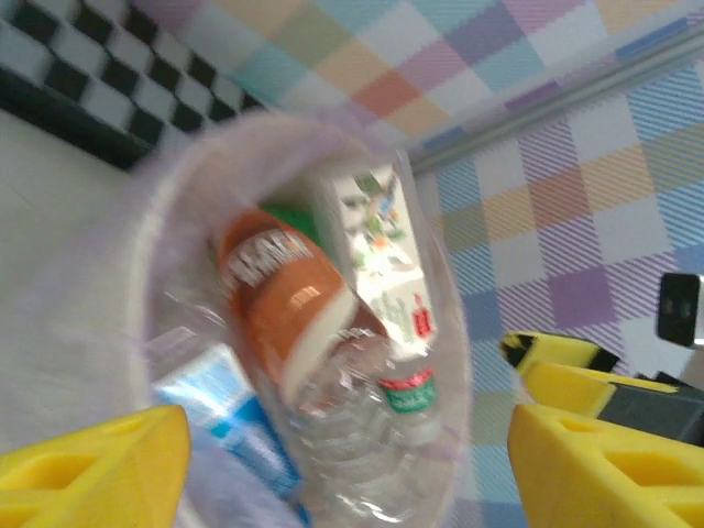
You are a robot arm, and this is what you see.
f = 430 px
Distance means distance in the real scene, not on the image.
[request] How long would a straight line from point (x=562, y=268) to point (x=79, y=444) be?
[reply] Point (x=562, y=268) and point (x=79, y=444) sit about 751 millimeters from each other.
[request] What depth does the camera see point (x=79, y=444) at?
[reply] Measured from the camera, point (x=79, y=444) is 73 millimeters away.
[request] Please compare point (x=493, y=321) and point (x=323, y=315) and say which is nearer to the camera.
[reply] Between point (x=493, y=321) and point (x=323, y=315), the one that comes first in depth is point (x=323, y=315).
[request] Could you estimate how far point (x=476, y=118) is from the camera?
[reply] Along the camera's viewing axis, point (x=476, y=118) is 801 millimeters out.
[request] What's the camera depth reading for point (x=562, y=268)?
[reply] The range from the camera to point (x=562, y=268) is 707 millimeters.
